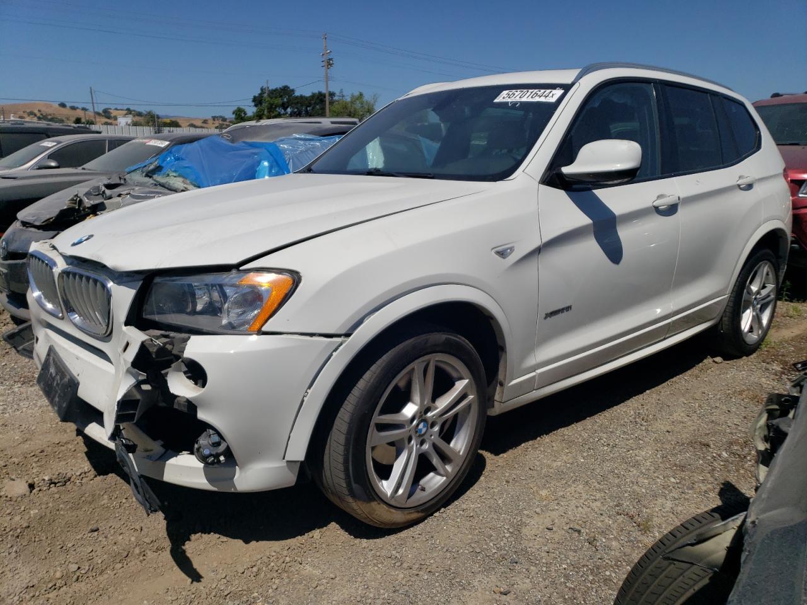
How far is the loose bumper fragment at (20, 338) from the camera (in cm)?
321.9
